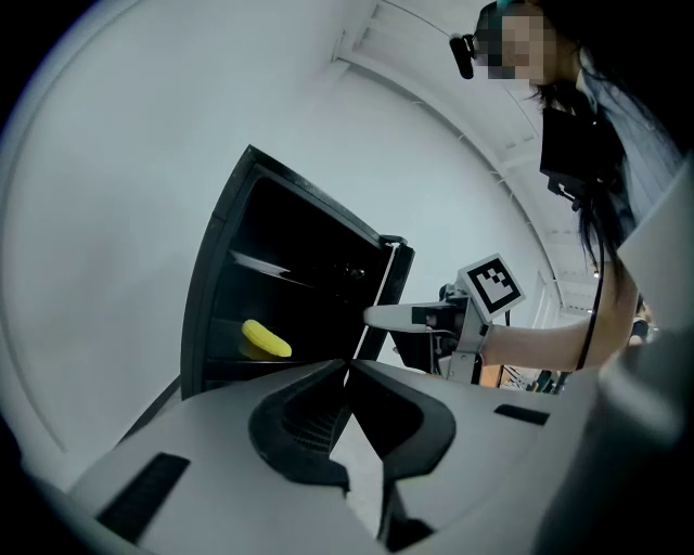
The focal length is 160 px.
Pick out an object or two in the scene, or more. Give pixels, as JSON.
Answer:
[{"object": "shelf", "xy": [229, 365]}]

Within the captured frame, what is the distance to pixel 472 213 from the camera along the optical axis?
1298 mm

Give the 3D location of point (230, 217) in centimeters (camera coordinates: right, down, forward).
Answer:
(-15.8, -8.2, 18.7)

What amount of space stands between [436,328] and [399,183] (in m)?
1.20

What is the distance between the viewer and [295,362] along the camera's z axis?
0.40m

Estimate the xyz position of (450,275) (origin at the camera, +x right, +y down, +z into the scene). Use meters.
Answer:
(0.885, -0.019, 1.272)

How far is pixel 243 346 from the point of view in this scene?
39.4 cm

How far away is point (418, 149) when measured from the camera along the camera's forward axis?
108.7 cm

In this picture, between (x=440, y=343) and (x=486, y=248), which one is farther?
(x=486, y=248)

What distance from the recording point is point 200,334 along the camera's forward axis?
0.19m

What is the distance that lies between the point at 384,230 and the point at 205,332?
1.07 m

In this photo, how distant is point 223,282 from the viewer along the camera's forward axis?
443 mm

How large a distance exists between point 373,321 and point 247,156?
28.0 cm

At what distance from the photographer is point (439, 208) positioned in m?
1.18

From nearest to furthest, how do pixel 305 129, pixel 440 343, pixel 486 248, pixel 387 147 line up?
pixel 440 343
pixel 305 129
pixel 387 147
pixel 486 248

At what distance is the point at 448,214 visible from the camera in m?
1.21

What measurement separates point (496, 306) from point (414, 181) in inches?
50.69

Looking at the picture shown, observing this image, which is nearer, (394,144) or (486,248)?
(394,144)
